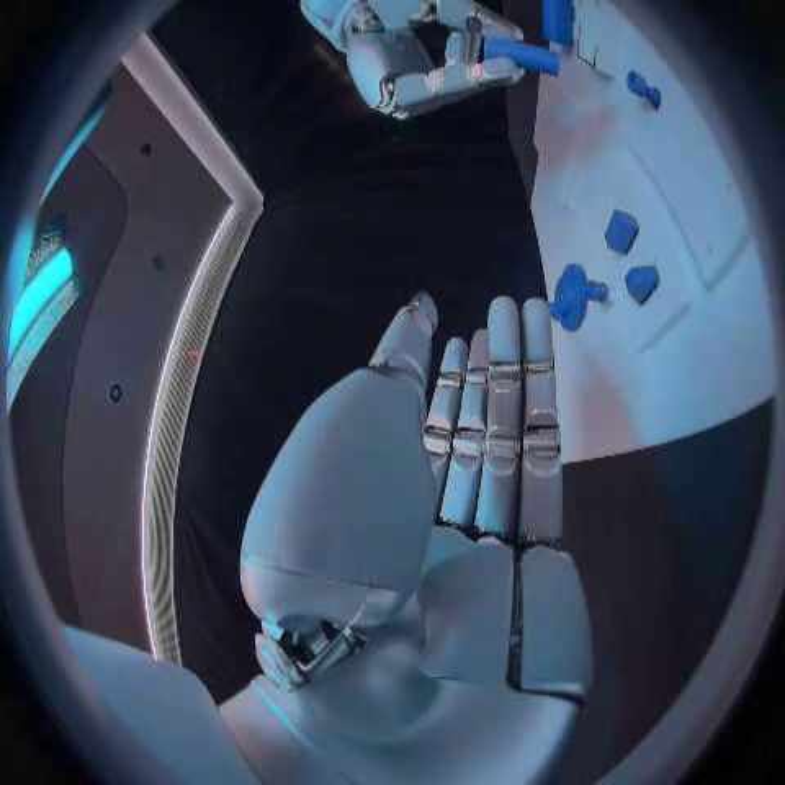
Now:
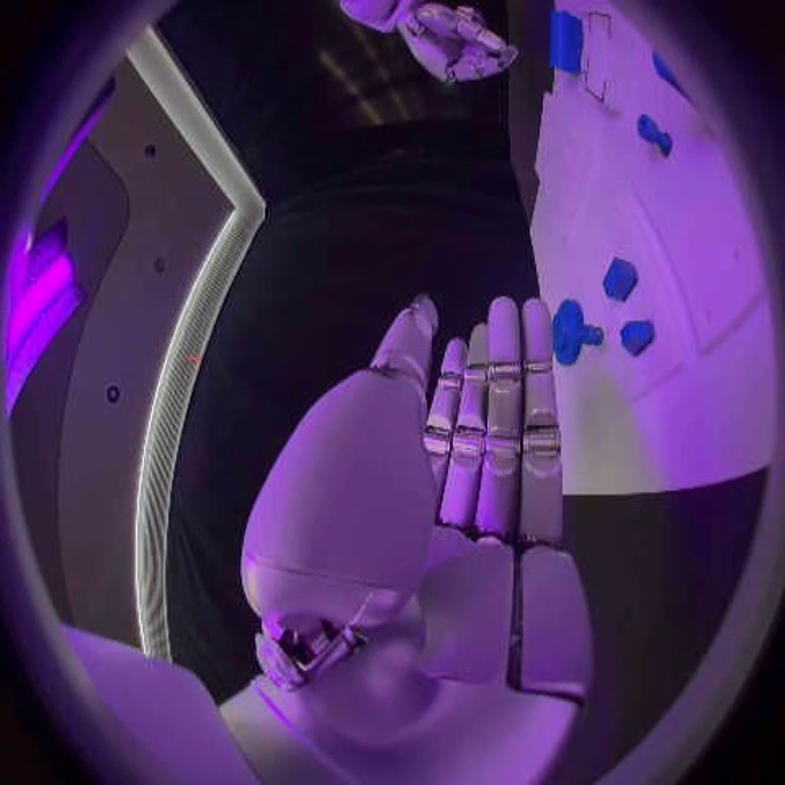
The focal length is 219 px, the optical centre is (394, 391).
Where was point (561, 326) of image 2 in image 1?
[564, 292]
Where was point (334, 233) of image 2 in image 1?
[332, 222]
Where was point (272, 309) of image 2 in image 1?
[272, 301]
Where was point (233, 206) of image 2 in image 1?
[230, 201]
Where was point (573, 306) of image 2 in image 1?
[575, 270]
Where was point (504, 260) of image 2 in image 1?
[505, 242]
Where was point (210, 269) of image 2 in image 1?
[209, 265]
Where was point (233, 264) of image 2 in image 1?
[232, 259]
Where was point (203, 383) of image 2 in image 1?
[206, 379]
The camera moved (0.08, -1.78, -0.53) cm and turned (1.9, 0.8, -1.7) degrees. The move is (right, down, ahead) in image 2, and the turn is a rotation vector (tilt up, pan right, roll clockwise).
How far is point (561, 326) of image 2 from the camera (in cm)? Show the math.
Same point in image 1: (564, 292)
Lens distortion: too large to triangulate
Estimated depth ~ 19.3 cm
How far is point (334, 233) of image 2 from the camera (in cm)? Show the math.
Same point in image 1: (332, 222)
Lens distortion: too large to triangulate
Estimated depth ~ 104.4 cm
